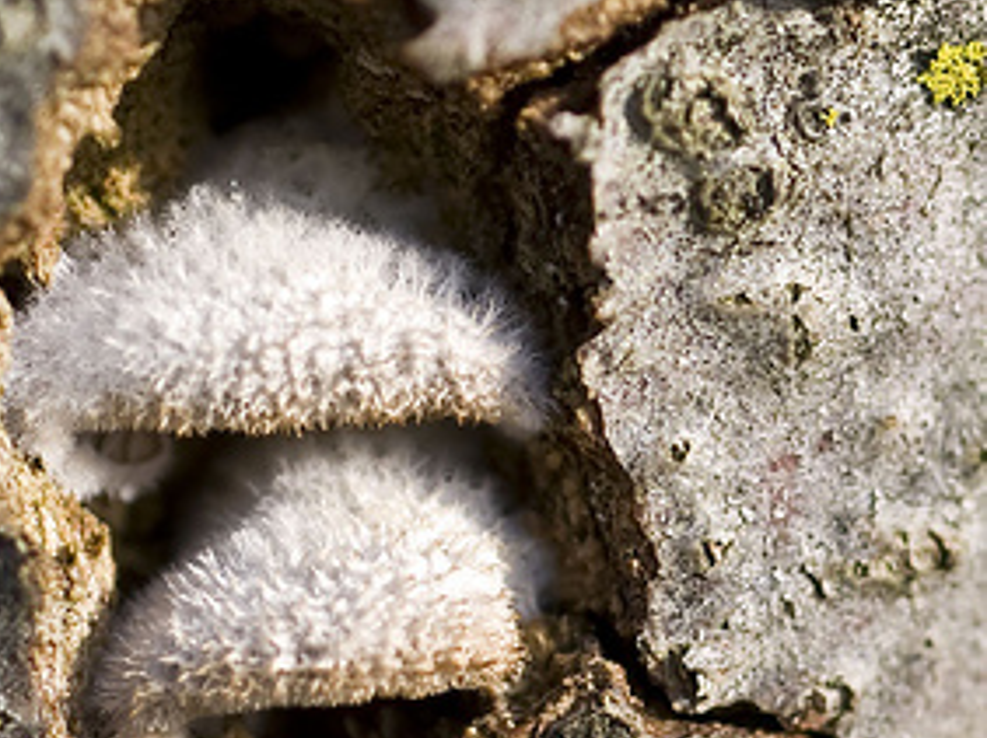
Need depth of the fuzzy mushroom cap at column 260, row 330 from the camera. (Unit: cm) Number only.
7.0
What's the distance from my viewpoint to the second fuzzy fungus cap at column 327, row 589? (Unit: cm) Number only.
7.1
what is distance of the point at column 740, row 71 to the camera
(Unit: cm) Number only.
7.0
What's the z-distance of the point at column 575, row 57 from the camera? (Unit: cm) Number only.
6.9
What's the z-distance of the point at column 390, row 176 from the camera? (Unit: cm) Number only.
7.5
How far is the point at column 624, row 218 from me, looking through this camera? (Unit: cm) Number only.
7.0
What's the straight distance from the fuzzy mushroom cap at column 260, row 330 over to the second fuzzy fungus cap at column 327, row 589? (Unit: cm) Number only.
0.8
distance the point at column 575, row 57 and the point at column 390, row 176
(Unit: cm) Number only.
0.8
